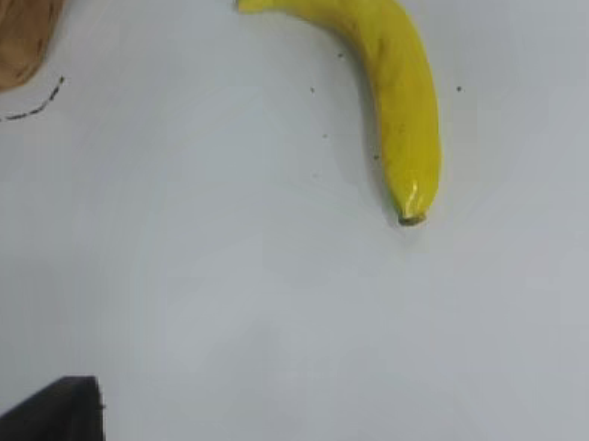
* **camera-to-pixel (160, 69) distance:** 18.0 inches.
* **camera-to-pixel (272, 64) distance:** 17.8 inches.
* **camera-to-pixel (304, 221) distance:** 16.1 inches.
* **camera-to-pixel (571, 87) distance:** 16.9 inches.
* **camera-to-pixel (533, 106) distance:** 16.8 inches.
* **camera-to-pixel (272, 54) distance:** 18.0 inches.
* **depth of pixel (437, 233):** 15.8 inches.
